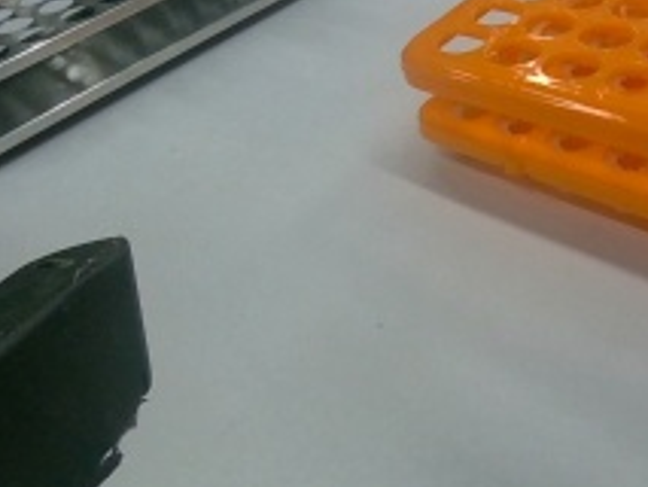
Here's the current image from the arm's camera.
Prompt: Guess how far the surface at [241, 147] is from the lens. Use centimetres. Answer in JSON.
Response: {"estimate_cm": 31.0}

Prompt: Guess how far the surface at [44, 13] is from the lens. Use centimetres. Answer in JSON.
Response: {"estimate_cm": 34.4}

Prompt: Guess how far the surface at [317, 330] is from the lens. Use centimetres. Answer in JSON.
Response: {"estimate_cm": 21.6}

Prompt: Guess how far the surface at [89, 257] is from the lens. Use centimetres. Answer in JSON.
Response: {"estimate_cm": 8.2}

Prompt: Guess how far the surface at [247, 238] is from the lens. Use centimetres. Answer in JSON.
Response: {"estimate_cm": 25.9}

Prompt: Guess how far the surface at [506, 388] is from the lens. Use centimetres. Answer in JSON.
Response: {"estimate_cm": 18.1}

